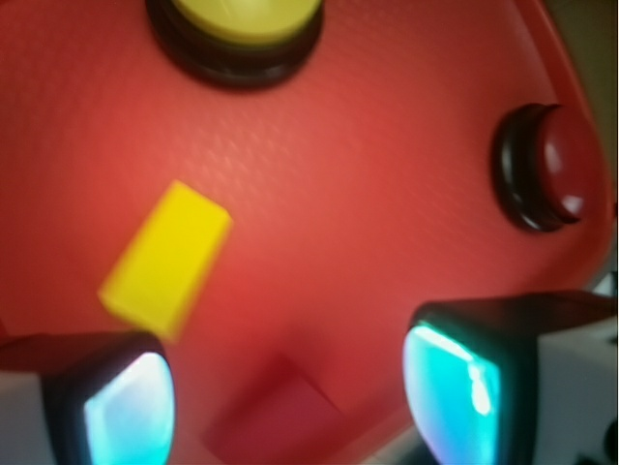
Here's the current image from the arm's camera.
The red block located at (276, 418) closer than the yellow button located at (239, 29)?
No
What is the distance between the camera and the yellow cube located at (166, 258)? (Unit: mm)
140 mm
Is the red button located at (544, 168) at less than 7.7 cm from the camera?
No
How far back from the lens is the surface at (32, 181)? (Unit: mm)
134 mm
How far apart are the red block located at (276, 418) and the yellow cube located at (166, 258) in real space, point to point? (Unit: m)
0.092 m
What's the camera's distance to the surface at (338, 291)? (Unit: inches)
6.7 in
